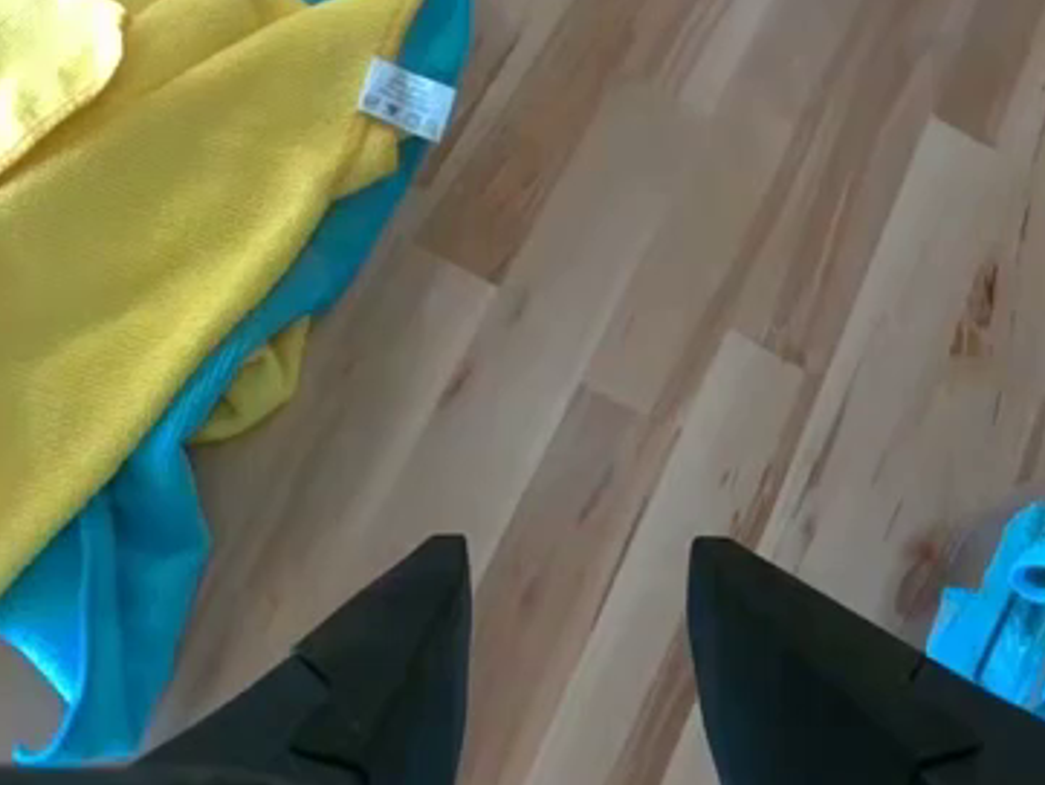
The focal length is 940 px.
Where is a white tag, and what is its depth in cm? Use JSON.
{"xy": [403, 97], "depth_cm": 34.2}
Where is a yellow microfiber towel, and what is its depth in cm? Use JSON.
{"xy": [50, 172], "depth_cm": 28.8}
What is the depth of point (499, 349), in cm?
35.9
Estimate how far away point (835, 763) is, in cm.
7.0
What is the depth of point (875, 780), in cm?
6.5
